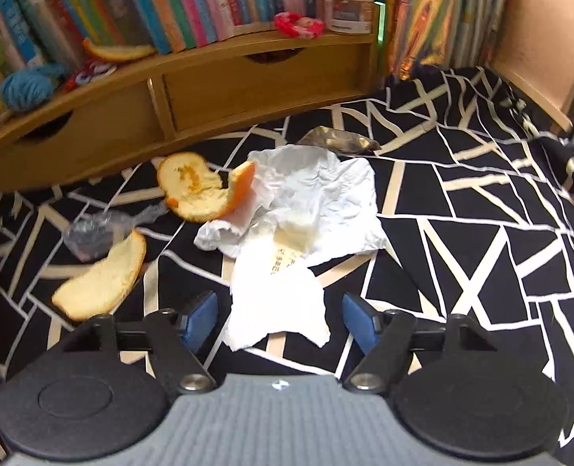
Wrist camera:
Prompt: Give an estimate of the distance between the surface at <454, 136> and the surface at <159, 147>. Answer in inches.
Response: About 12.4 in, straight-line.

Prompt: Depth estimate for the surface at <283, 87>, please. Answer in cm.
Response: Somewhere near 29.0 cm.

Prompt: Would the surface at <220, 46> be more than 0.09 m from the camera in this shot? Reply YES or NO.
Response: YES.

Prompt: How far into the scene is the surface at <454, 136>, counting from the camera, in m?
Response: Somewhere near 0.279 m.

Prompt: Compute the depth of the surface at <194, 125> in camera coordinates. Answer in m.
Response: It's about 0.276 m away.

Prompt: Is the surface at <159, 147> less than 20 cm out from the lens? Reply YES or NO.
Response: NO.

